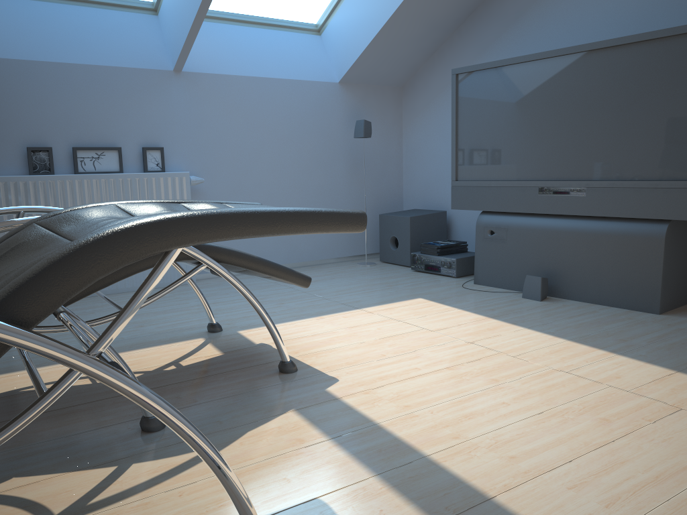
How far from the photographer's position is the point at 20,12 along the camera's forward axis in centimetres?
378

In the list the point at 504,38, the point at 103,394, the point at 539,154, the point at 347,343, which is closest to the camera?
the point at 103,394

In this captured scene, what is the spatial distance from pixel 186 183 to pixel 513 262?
7.49 ft

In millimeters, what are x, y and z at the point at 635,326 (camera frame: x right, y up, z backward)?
(1413, -337, -2884)

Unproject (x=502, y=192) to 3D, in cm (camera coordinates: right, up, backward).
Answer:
(102, 42, -382)

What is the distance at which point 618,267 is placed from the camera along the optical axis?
3248 millimetres

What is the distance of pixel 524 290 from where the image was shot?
3.55 m

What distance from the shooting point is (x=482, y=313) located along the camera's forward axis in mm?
3218

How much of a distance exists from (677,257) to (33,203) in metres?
3.73

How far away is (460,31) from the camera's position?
4.67 metres

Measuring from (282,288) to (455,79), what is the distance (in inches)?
72.1

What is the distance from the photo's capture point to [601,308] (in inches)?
128

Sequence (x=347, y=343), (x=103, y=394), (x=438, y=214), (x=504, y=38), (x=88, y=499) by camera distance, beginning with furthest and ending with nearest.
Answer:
1. (x=438, y=214)
2. (x=504, y=38)
3. (x=347, y=343)
4. (x=103, y=394)
5. (x=88, y=499)

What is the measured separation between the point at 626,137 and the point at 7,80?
361 cm

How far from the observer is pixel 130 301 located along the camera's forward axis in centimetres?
109

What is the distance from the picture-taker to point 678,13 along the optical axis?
131 inches

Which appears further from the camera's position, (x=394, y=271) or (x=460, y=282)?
(x=394, y=271)

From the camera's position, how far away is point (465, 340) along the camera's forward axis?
2.72 meters

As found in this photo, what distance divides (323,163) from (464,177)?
1.34 m

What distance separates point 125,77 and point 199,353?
2.28 m

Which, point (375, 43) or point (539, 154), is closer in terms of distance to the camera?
point (539, 154)

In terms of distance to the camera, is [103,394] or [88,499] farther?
[103,394]

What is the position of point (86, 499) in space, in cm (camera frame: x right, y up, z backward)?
(-63, -60, -146)
